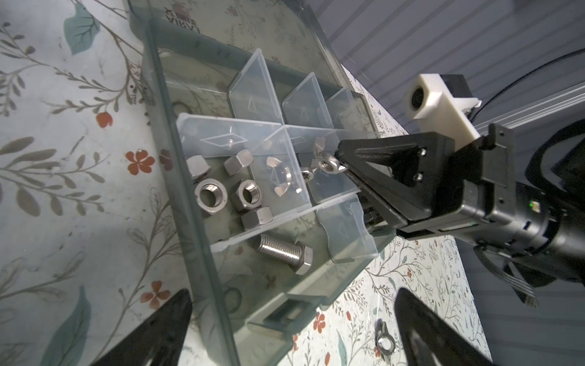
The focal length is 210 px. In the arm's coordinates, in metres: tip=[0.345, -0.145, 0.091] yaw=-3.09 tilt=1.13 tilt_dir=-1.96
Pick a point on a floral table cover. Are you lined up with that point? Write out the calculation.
Floral table cover: pixel (92, 266)
Where the gripper would land if lowered vertically: (223, 299)
Offset right in the image ≈ -0.074 m
Offset up in the image ≈ 0.014 m
Image right, in the arm's axes = (cos(yaw), sin(yaw)) = (cos(-3.09), sin(-3.09)) = (-0.999, -0.052)
Image up, in the arm's axes = (-sin(yaw), cos(yaw)) = (0.052, -0.999)
Move = offset right · image right + offset up · image up = -0.074 · (-0.999, -0.052) + 0.014 · (0.052, -0.999) = (0.075, -0.010) m
Goal = tip + move = (0.345, -0.145) + (0.075, -0.010) = (0.420, -0.155) m
Length of the move = √(0.075² + (-0.010)²) = 0.076 m
Lined up (within 0.02 m)? 0.076 ≥ 0.02, so no
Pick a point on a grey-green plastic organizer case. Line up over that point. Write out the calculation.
Grey-green plastic organizer case: pixel (253, 314)
Where the gripper would land if lowered vertically: (223, 299)
Offset right in the image ≈ 0.027 m
Offset up in the image ≈ -0.009 m
Image right, in the arm's axes = (cos(yaw), sin(yaw)) = (cos(-3.09), sin(-3.09)) = (-0.999, -0.052)
Image up, in the arm's axes = (-sin(yaw), cos(yaw)) = (0.052, -0.999)
Move = offset right · image right + offset up · image up = 0.027 · (-0.999, -0.052) + (-0.009) · (0.052, -0.999) = (-0.027, 0.008) m
Goal = tip + move = (0.345, -0.145) + (-0.027, 0.008) = (0.318, -0.137) m
Length of the move = √((-0.027)² + 0.008²) = 0.028 m
Lined up before moving (within 0.02 m)? 0.028 ≥ 0.02, so no
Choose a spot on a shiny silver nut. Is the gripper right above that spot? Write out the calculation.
Shiny silver nut: pixel (242, 159)
Where the gripper would land if lowered vertically: (223, 299)
Offset right in the image ≈ -0.011 m (measured in the arm's xy plane; from this camera angle, the point appears right of the landing spot)
Offset up in the image ≈ 0.090 m
Image right, in the arm's axes = (cos(yaw), sin(yaw)) = (cos(-3.09), sin(-3.09)) = (-0.999, -0.052)
Image up, in the arm's axes = (-sin(yaw), cos(yaw)) = (0.052, -0.999)
Move = offset right · image right + offset up · image up = -0.011 · (-0.999, -0.052) + 0.090 · (0.052, -0.999) = (0.016, -0.089) m
Goal = tip + move = (0.345, -0.145) + (0.016, -0.089) = (0.361, -0.234) m
Length of the move = √(0.016² + (-0.089)²) = 0.090 m
Lined up (within 0.02 m)? 0.090 ≥ 0.02, so no
